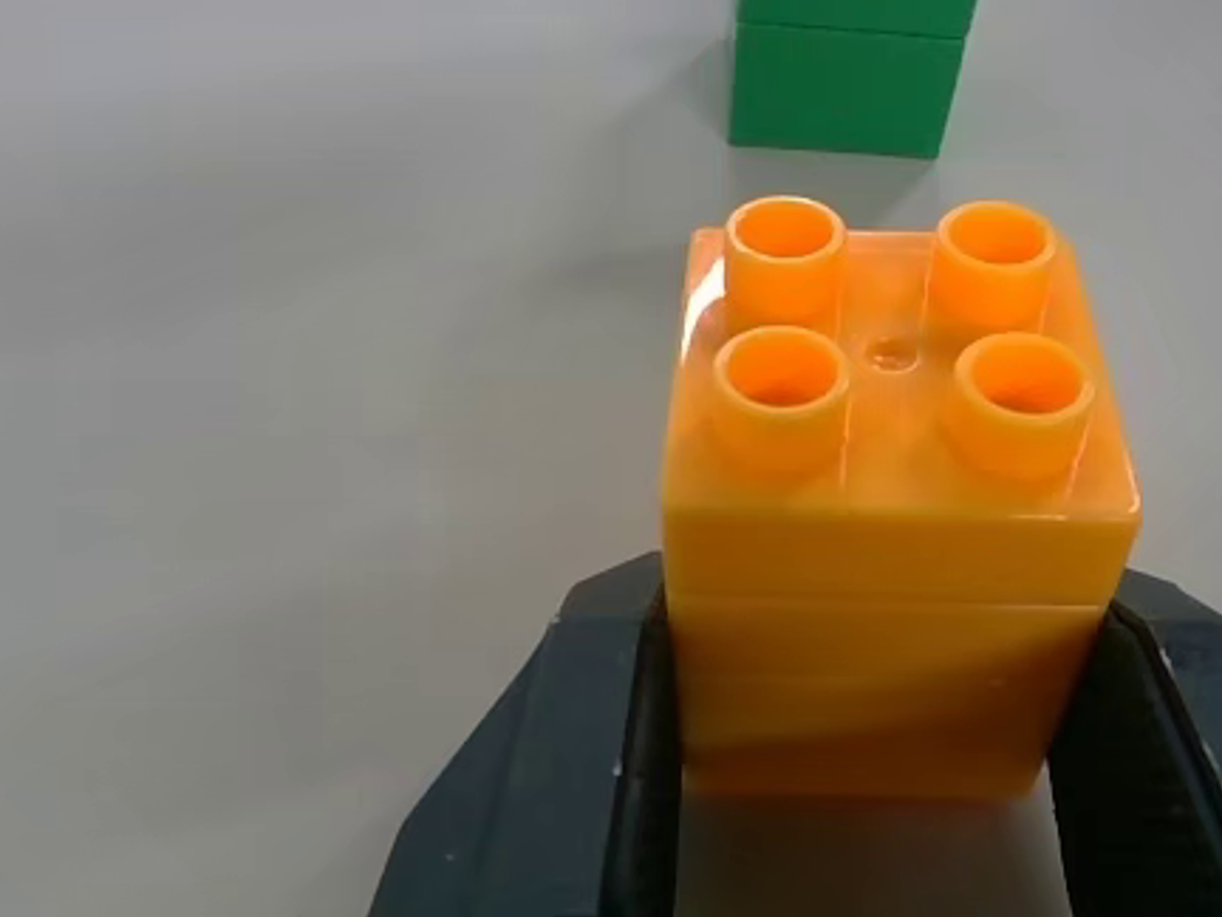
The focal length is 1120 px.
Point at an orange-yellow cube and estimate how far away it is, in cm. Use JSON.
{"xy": [898, 519], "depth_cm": 7.5}
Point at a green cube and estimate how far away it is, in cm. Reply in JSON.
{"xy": [866, 7], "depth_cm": 16.8}
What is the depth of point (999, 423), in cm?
7.4
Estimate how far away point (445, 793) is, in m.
0.066
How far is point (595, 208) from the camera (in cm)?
17.2
